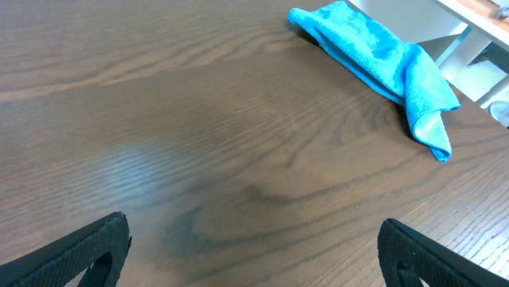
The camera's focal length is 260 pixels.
Operator: do i go right to grab the blue cloth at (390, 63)?
Robot: Yes
Operator: The blue cloth: does the gripper go up or down in its camera picture to point straight at it?
Robot: Up
Operator: how far do the fingers have to go forward to get to the blue cloth
Robot: 31.1 centimetres
